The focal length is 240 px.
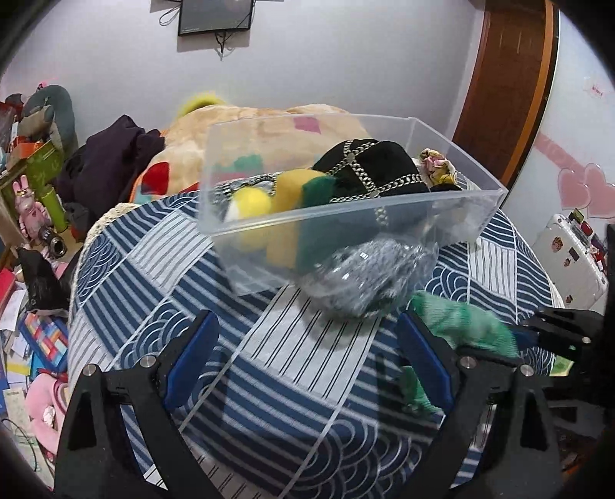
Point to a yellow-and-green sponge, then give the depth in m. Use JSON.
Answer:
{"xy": [296, 192], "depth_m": 0.141}

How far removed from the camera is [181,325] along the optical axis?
0.145 m

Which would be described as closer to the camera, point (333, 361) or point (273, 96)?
point (333, 361)

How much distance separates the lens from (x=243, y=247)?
123mm

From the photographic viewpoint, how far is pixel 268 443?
0.101 meters

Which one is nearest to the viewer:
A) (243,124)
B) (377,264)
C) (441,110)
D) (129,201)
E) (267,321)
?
(377,264)

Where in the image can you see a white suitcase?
(569, 261)

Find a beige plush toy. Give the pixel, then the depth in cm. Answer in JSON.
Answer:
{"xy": [246, 127], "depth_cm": 21.4}

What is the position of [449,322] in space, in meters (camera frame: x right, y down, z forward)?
(0.080, 0.042, 0.112)

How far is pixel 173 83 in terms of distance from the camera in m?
0.942

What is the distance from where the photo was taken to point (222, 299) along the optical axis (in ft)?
0.532

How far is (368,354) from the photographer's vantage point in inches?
5.60

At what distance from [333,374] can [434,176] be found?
0.614 ft

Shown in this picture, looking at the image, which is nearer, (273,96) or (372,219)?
(372,219)

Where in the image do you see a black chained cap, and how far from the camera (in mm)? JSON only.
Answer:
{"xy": [373, 169], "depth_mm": 179}

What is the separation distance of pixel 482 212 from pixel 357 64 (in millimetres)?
1588

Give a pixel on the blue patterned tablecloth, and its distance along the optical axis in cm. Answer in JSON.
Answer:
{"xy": [215, 276], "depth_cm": 17.4}

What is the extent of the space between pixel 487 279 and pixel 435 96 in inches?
83.32

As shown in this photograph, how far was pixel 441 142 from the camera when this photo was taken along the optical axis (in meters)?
0.227

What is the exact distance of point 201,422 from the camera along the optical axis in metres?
0.104

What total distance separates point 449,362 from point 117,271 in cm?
25.1

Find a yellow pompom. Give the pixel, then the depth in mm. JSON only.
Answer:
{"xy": [252, 204], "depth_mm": 163}

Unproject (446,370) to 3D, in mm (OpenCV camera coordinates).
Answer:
(48, 42, 63)
